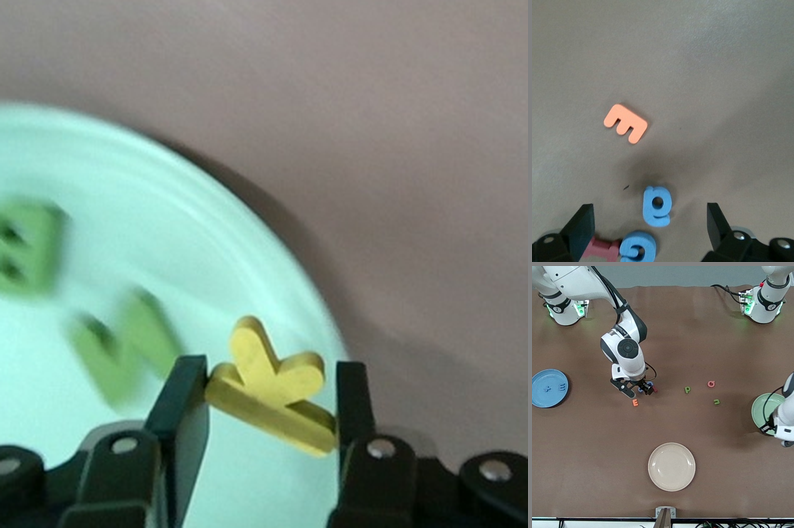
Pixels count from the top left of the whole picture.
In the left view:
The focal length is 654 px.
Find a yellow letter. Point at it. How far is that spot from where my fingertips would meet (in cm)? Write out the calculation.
Where the fingertips would meet: pixel (268, 420), depth ≈ 16.4 cm
Yellow letter: pixel (264, 383), depth ≈ 14.9 cm
Ahead = object depth − fingertip depth = 14.9 − 16.4 = -1.5 cm
Right of the fingertips ≈ 0.0 cm
Down from the fingertips ≈ -1.4 cm
Total distance = √(ahead² + right² + down²) = √((-1.5)² + 0.0² + (-1.4)²) = 2.1 cm
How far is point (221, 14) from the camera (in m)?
0.201
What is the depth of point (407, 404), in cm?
21.7
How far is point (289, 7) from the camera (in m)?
0.200
